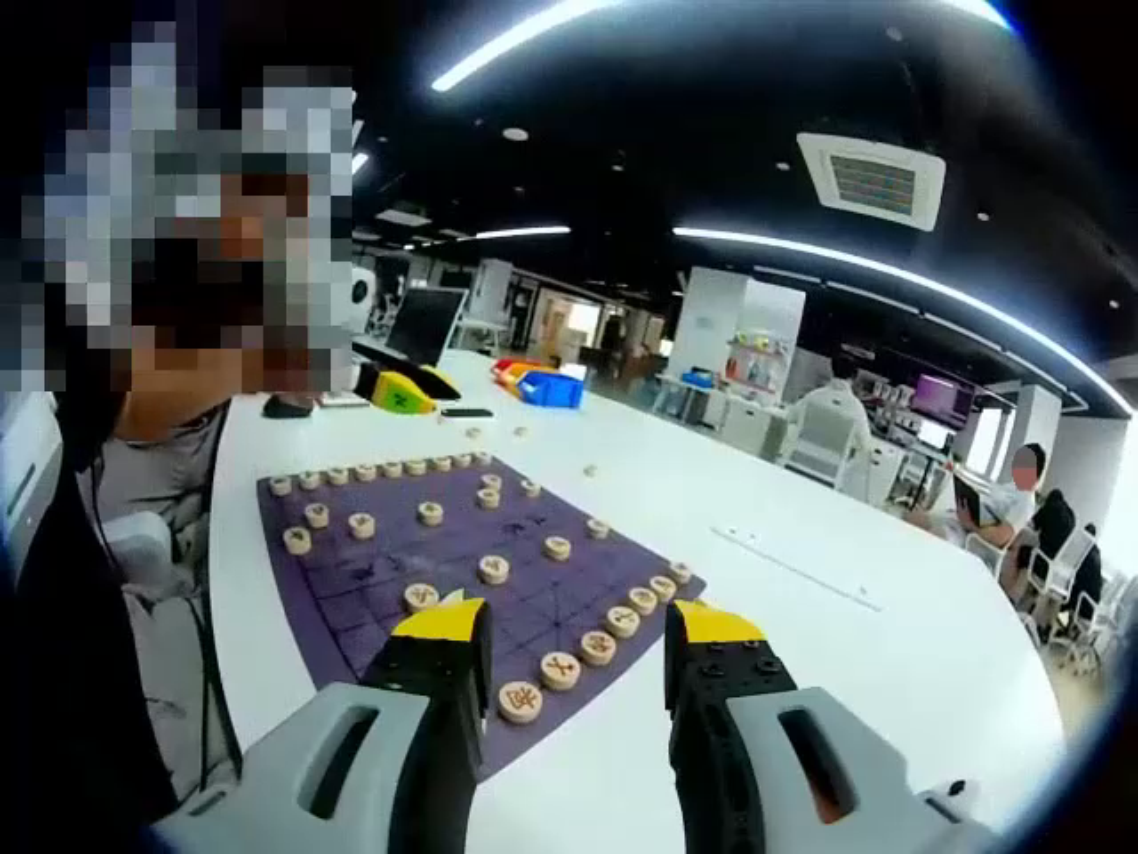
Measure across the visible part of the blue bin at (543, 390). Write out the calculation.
True span ≈ 18.2 cm
Edges: (518, 387), (581, 392)
Apparent span = √((581 − 518)² + (392 − 387)²) = 63 px
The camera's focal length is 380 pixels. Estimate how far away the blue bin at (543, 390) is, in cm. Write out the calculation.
Distance from the camera = focal length × true span / apparent span = 380 × 18.2 / 63 = 109.8 cm
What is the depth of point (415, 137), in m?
2.567
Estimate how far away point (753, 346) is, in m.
3.683
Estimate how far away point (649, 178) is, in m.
2.879
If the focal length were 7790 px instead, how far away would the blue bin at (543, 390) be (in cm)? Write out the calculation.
Distance from the camera = focal length × true span / apparent span = 7790 × 18.2 / 63 = 2250.4 cm
